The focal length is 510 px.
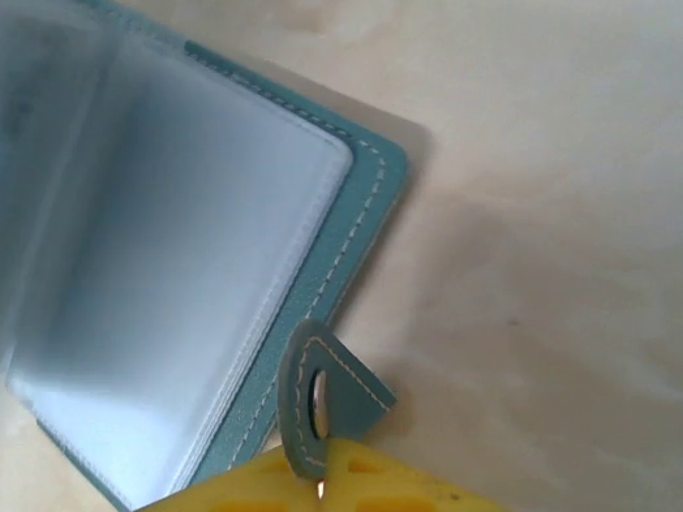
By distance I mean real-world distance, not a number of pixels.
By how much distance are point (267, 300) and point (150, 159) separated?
0.042 metres

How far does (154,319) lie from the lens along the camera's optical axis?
4.61 inches

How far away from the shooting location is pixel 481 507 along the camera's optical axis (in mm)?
66

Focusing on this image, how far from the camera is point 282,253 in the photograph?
0.105 metres

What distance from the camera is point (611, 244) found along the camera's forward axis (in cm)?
8.4

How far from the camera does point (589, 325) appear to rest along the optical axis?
0.086 metres

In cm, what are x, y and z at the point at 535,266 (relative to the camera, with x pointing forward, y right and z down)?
(8.9, 3.3, 0.2)

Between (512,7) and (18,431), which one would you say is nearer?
(512,7)

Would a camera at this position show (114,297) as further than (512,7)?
Yes

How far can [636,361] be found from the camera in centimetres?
8.4

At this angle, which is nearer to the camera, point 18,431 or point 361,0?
point 361,0

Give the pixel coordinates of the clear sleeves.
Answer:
(162, 306)

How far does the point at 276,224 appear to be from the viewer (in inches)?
4.14

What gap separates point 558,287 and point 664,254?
16 mm

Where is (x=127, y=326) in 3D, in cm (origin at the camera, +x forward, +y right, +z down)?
(12.0, -5.2, 1.7)

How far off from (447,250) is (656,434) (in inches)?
1.76

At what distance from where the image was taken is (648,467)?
0.275 ft

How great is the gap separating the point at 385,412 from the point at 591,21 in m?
0.077
